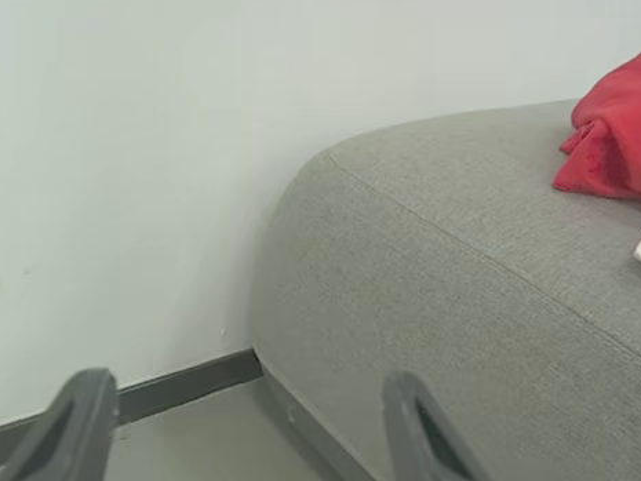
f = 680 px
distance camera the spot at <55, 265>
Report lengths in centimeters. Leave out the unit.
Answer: 57.1
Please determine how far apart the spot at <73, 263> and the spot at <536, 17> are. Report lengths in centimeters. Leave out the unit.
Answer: 57.9
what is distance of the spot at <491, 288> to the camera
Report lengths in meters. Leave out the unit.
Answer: 0.471
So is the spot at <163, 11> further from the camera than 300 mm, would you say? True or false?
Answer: true
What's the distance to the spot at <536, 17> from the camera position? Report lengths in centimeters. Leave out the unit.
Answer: 82.4
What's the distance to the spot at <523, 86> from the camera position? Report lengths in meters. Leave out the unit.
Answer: 0.868
